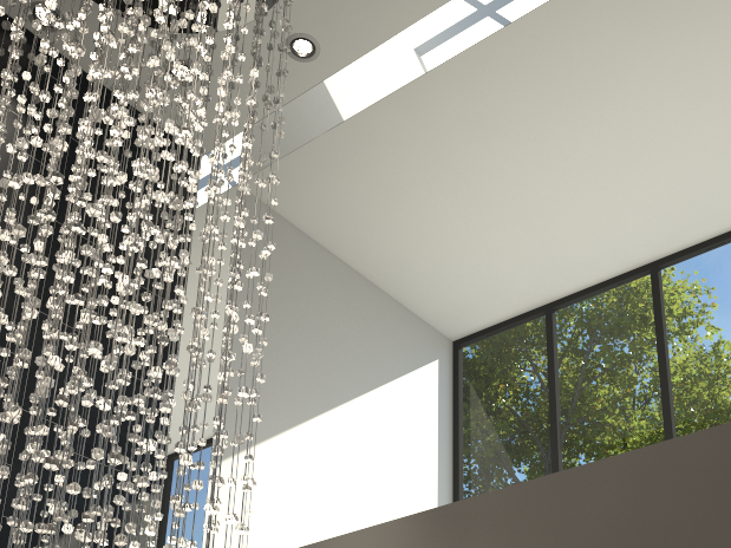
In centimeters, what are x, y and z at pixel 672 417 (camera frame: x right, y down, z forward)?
(202, 91, 658)

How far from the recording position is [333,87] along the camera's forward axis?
6.20 metres

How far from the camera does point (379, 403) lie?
7198 mm

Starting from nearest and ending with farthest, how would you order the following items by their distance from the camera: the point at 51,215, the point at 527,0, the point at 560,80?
the point at 51,215 → the point at 527,0 → the point at 560,80

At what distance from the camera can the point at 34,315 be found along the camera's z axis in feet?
11.6

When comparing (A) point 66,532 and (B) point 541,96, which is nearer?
(A) point 66,532

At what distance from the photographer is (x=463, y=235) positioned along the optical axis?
7191 millimetres

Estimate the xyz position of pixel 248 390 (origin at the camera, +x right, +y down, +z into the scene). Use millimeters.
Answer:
(-426, 420, 3756)

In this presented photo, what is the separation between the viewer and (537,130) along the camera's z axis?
6364 mm

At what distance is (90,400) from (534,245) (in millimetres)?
4426

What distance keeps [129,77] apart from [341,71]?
6.13 ft

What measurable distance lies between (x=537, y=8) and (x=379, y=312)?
2640mm

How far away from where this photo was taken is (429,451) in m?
7.45

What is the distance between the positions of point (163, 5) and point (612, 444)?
397cm

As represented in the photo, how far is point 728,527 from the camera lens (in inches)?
138

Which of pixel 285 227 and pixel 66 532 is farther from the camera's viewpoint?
pixel 285 227

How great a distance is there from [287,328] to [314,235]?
0.83 m

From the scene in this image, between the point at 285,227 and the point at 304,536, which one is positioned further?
the point at 285,227

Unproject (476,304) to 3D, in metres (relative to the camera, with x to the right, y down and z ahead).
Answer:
(0.84, 0.22, 7.84)

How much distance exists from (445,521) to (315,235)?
323 centimetres

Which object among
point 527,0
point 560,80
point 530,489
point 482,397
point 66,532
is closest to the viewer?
point 66,532

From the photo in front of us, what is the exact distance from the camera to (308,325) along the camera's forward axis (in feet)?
22.7

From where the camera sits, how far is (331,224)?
7.17 metres
